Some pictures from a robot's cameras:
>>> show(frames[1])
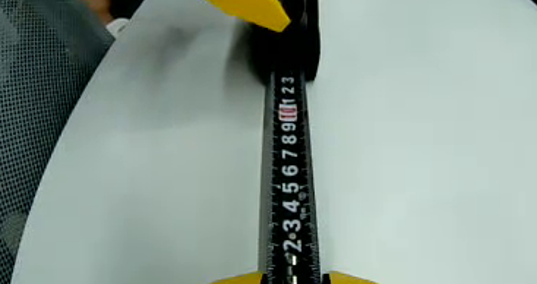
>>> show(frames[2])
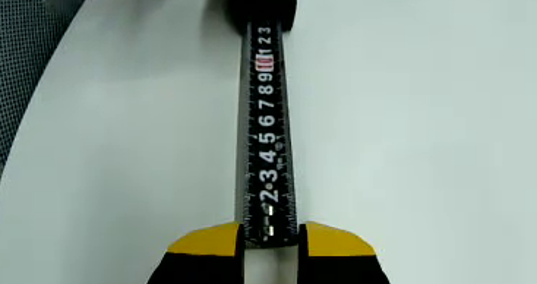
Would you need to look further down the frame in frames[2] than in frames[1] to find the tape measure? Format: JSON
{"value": "no"}
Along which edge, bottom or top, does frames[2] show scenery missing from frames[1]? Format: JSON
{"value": "bottom"}
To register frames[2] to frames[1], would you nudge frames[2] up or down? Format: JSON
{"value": "down"}
